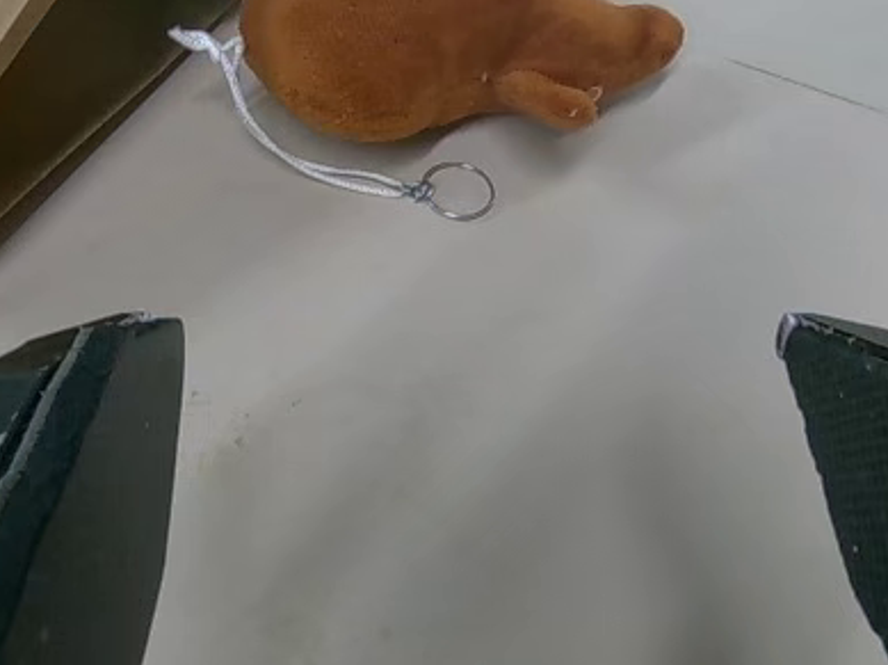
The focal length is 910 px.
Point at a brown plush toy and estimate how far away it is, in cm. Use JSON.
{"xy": [391, 23], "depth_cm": 20.5}
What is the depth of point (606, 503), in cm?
15.7
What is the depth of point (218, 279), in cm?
19.5
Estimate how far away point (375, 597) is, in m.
0.149
